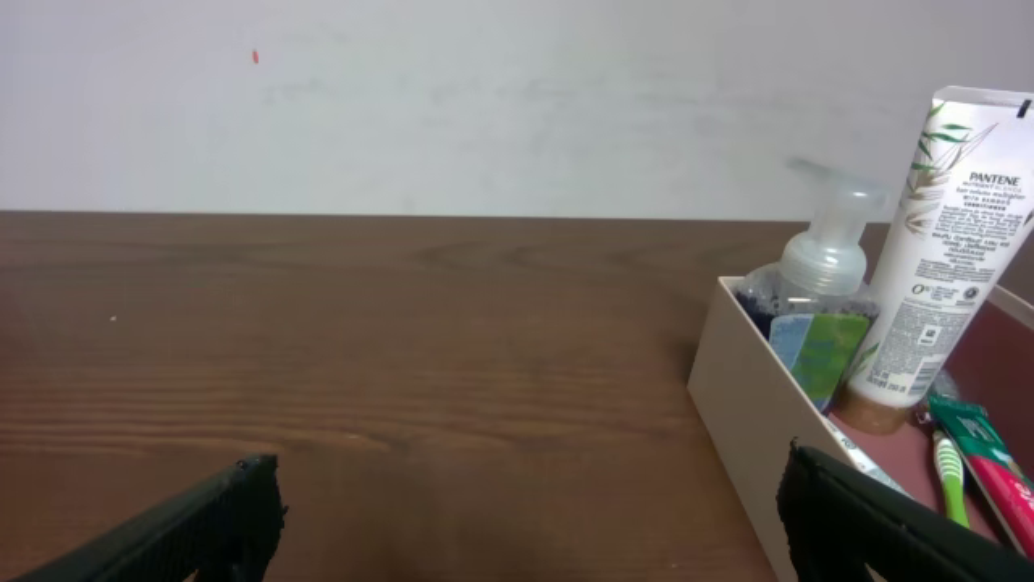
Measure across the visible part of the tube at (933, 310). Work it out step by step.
Actual size ≈ 20.6 cm
Endpoints: (893, 430), (1006, 93)
Size in the image = √((1006 − 893)² + (430 − 93)²) = 355 px
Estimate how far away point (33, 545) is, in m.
0.250
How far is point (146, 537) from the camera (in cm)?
6.3
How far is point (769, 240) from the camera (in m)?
0.608
